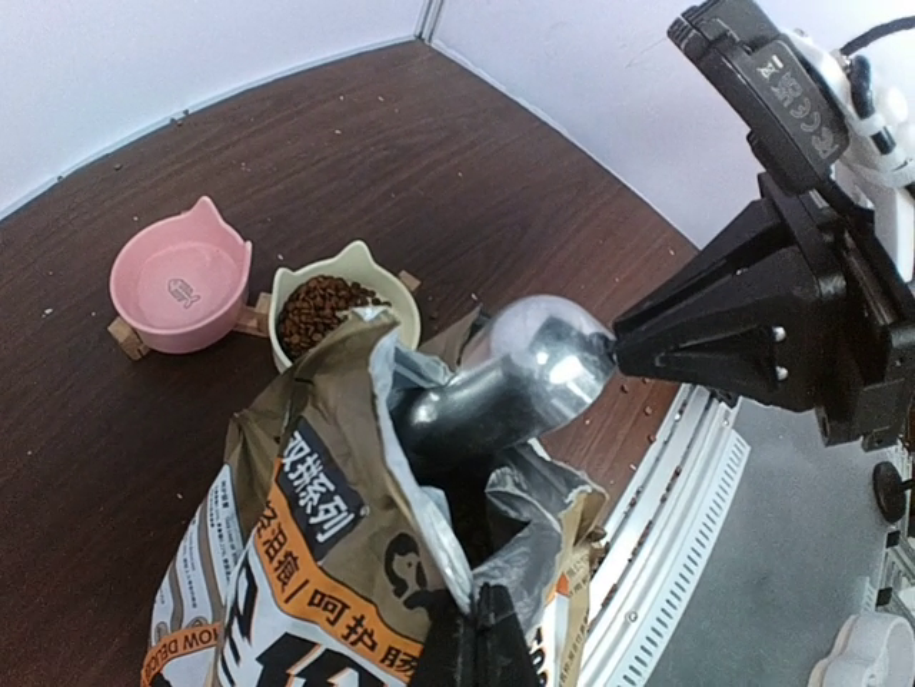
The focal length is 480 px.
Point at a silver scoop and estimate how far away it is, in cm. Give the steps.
Pixel: (538, 364)
Opposite edges: (466, 347), (542, 434)
Apparent size = sqrt((542 - 466)^2 + (434 - 347)^2) = 116 px
Actual size ≈ 4.5 cm
Depth = focal length * actual size / apparent size = 480 * 4.5 / 116 = 18.6 cm
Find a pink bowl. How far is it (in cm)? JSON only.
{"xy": [179, 275], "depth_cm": 38.3}
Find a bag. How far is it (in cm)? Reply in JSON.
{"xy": [316, 566], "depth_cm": 11.2}
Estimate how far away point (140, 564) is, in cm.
28.9
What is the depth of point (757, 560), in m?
0.46
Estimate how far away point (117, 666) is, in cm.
24.4
